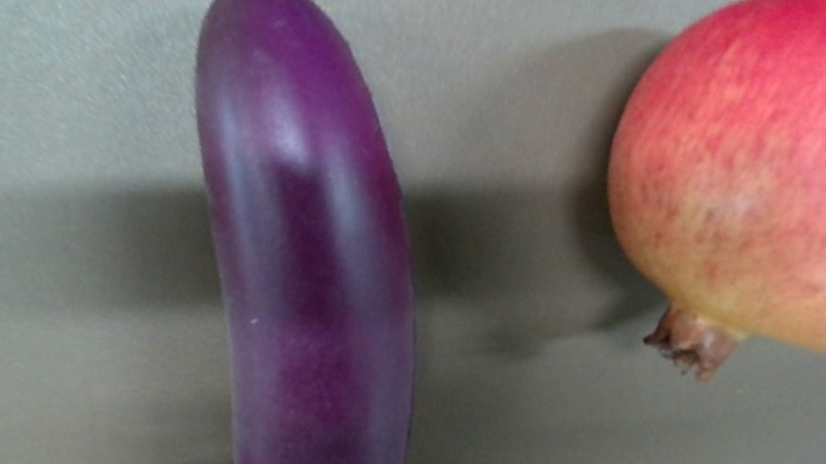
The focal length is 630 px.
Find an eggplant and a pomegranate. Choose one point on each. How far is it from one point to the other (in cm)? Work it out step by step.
Eggplant: pixel (306, 285), depth ≈ 11.3 cm
Pomegranate: pixel (751, 187), depth ≈ 11.3 cm
Difference across the image ≈ 8.3 cm
Depth difference = 11.3 - 11.3 = 0.0 cm
Distance = sqrt(difference across the image^2 + depth difference^2) = sqrt(8.3^2 + 0.0^2) = 8.3 cm
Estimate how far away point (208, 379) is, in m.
0.15
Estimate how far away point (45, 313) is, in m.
0.14
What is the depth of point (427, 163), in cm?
15.2
